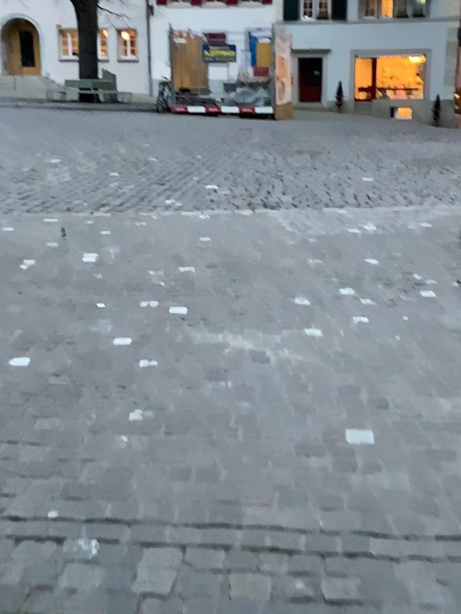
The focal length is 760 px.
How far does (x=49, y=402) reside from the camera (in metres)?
3.09

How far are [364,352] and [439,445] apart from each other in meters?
0.98

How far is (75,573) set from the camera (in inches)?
81.7

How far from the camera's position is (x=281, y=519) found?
233cm

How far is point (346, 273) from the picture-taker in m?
4.96

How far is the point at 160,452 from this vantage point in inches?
107

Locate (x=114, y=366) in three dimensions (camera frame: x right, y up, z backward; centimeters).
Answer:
(-52, -26, -346)

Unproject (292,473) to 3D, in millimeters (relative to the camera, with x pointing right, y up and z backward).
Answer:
(210, -555, -2586)

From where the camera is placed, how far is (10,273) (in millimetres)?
4760

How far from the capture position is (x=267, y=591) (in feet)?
6.61

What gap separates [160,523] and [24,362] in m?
1.43

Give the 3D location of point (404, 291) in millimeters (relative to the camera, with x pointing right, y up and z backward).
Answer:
(1070, 93, -4659)

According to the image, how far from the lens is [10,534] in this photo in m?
2.25

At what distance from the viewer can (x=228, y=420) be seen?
297 cm

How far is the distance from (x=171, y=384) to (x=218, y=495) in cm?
90

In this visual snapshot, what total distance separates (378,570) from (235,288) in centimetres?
271
